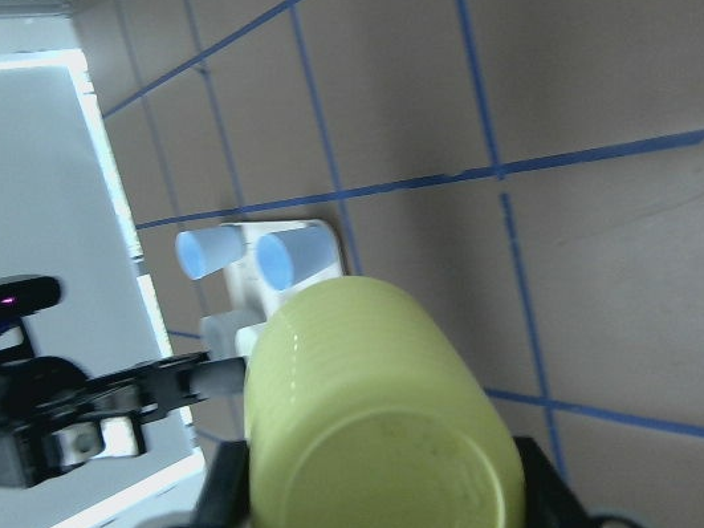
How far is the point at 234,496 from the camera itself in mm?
128

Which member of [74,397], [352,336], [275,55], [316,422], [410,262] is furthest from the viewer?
[275,55]

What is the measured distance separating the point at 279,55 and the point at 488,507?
0.75 metres

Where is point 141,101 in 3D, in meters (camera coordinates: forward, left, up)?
(1.097, 0.382, 0.294)

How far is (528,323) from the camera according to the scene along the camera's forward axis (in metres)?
0.62

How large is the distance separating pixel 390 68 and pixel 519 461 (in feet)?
1.95

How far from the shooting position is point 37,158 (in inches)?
54.45

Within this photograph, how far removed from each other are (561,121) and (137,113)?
0.83 m

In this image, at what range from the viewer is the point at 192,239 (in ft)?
2.88

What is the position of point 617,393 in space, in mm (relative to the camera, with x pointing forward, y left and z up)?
(589, -248, -121)

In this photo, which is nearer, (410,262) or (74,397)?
(74,397)

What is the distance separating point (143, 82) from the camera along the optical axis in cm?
106.1

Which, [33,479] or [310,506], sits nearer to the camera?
[310,506]

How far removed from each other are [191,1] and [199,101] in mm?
144

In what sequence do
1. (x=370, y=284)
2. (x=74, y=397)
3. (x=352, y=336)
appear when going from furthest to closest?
(x=74, y=397), (x=370, y=284), (x=352, y=336)

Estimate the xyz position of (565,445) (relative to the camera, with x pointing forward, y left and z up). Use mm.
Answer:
(659, -223, -189)

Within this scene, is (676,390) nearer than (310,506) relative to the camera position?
No

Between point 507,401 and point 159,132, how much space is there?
2.450 feet

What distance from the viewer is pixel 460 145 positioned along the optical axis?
625 millimetres

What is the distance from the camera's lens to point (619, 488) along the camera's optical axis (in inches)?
24.62

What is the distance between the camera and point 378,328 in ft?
0.51

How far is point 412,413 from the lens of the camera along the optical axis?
0.12 metres
